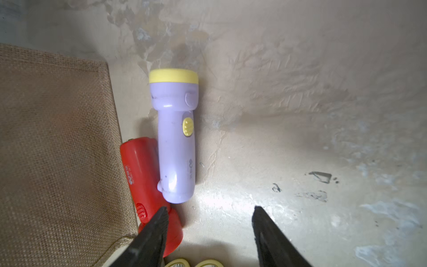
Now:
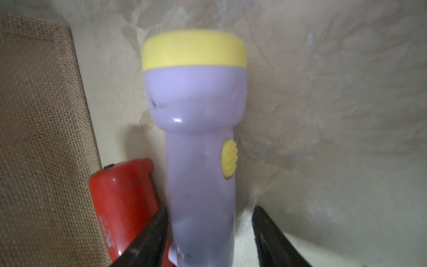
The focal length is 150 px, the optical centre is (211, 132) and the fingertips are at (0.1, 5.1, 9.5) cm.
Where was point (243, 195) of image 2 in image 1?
[209, 152]
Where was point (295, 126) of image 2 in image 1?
[230, 107]
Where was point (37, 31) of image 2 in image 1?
[90, 66]
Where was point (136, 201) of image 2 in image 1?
[146, 159]
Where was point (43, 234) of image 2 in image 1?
[89, 187]
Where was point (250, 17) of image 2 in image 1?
[203, 53]
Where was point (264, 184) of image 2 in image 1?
[219, 143]
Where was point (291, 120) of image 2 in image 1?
[228, 104]
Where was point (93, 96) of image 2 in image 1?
[120, 103]
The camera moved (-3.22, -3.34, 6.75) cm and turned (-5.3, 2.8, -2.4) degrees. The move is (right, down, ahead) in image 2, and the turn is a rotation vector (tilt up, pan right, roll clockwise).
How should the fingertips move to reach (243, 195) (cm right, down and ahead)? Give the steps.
In image 1: (209, 152)
Lens distortion: small
Corrected for the turn = (209, 152) rotated by (5.3, -2.8, 2.4) degrees = (201, 138)
Disparity in y = 138 - 195 = -57 px
Pixels from centre = 138 - 132 = 6 px
Depth = (focal length * move down - pixels from centre * move ahead) / disparity = (150 * (-3.34) - 6 * 6.75) / (-57) = (-501 - 40.5) / (-57) = -541.5 / (-57) = 9.5 cm
Right of the camera ~ 2.0 cm
Down from the camera ~ 3.7 cm
From the fingertips = (right, down, depth) - fingertips = (2.0, 3.7, 9.5) - (0.1, 5.1, 9.5) = (1.9, -1.4, 0.0) cm
Would closing now pinch that exact spot? maybe
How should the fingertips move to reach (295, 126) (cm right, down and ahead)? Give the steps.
In image 1: (230, 107)
Lens distortion: small
Corrected for the turn = (230, 107) rotated by (5.3, -2.8, 2.4) degrees = (224, 93)
Disparity in x = 224 - 295 = -71 px
Pixels from centre = 224 - 211 = 13 px
Depth = (focal length * move right - pixels from centre * move ahead) / disparity = (150 * (-3.22) - 13 * 6.75) / (-71) = (-483 - 87.75) / (-71) = -570.75 / (-71) = 8.0 cm
Right of the camera = (x - centre x) * depth / focal length = (295 - 211) * 8.0 / 150 = 4.5 cm
Down from the camera = (y - centre y) * depth / focal length = (126 - 132) * 8.0 / 150 = -0.3 cm
From the fingertips = (right, down, depth) - fingertips = (4.5, -0.3, 8.0) - (0.1, 5.1, 9.5) = (4.4, -5.4, -1.5) cm
Would closing now pinch that exact spot? no
